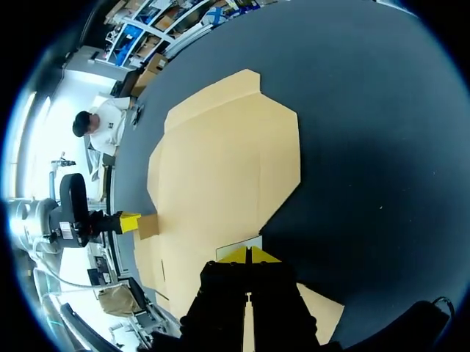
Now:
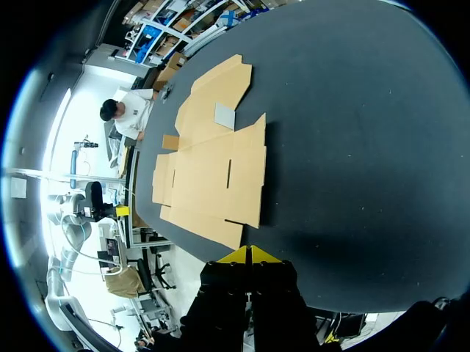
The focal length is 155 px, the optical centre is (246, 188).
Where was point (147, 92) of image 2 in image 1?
[124, 101]
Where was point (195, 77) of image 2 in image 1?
[171, 100]
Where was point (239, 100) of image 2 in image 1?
[275, 214]
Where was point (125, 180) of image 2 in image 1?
[106, 204]
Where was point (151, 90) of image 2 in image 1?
[128, 99]
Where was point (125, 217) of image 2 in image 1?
[111, 245]
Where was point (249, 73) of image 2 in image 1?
[293, 137]
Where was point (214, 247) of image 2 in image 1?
out of view
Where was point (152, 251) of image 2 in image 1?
hidden
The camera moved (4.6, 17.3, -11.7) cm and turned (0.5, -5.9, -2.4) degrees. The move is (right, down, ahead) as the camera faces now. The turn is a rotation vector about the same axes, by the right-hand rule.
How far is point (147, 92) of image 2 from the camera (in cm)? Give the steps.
In image 1: (124, 101)
Lens distortion: too large to triangulate
Depth ≈ 116.5 cm
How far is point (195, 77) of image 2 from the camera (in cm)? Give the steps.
In image 1: (171, 100)
Lens distortion: too large to triangulate
Depth ≈ 37.7 cm
